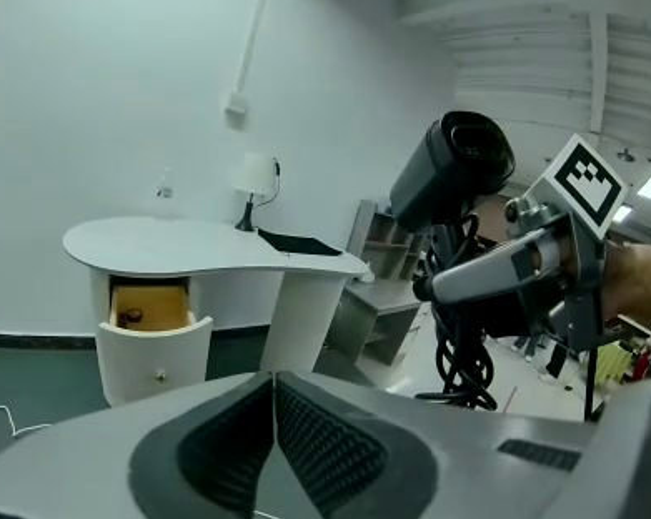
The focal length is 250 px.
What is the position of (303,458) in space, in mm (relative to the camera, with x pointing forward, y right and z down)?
(86, -5, 79)

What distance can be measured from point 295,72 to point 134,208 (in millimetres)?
1069

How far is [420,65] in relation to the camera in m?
1.695

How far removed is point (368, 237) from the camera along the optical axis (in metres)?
1.920

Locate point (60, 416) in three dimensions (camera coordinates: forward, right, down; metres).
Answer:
(0.569, -1.016, 0.675)

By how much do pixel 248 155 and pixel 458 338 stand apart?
1067 mm

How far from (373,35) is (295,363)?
204.6 cm

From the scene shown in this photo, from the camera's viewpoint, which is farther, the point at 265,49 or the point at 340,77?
the point at 340,77

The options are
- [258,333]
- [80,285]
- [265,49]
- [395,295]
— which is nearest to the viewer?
[80,285]

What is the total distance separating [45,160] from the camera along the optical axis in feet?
1.857

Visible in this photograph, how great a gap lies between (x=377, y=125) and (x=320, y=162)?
546 mm

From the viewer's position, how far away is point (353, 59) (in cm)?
131.5

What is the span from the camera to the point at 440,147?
0.176 m

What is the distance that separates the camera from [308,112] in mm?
1265

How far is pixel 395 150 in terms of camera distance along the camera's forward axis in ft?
5.968

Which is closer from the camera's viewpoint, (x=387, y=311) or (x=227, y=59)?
(x=227, y=59)

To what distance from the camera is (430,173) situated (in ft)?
0.614

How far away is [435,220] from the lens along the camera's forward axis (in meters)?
0.218

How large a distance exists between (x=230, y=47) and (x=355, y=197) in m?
1.175

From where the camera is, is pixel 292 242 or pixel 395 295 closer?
pixel 292 242

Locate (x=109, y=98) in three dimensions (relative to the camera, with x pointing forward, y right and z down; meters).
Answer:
(0.655, -0.829, -0.656)

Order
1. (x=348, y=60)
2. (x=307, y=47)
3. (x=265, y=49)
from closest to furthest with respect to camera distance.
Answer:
(x=265, y=49) < (x=307, y=47) < (x=348, y=60)

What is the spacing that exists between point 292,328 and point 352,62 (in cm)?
156.9
